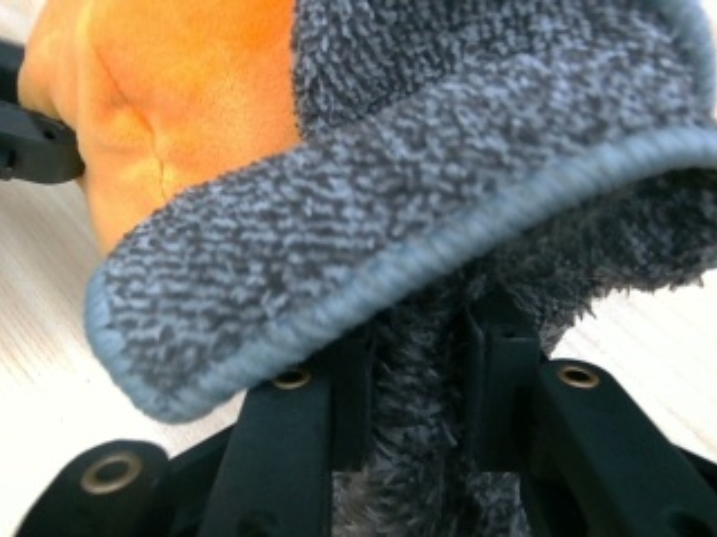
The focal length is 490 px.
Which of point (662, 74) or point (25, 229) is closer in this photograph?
point (662, 74)

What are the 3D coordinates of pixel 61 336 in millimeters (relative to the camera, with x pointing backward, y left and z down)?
(-179, 109, 25)

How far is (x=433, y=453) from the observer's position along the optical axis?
0.282 feet

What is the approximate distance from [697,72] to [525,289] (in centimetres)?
4.7

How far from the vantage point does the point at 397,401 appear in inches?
3.34

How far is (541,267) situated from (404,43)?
0.164ft

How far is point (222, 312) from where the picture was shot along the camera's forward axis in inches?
2.73

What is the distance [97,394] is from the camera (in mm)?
172

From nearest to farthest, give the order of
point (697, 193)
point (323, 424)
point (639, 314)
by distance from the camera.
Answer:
point (323, 424) < point (697, 193) < point (639, 314)

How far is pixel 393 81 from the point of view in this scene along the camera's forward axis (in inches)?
3.11

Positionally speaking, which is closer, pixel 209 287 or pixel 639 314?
pixel 209 287

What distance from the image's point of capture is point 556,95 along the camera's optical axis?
0.223 feet

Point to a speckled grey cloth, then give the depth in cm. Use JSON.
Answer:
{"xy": [429, 168], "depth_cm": 6.8}

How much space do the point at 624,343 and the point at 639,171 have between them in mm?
141

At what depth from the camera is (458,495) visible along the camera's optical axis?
0.298 feet

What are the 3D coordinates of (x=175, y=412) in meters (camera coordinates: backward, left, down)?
(-0.069, 0.026, 0.020)

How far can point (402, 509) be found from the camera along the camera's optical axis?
3.44 inches

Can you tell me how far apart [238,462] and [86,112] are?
0.11 meters
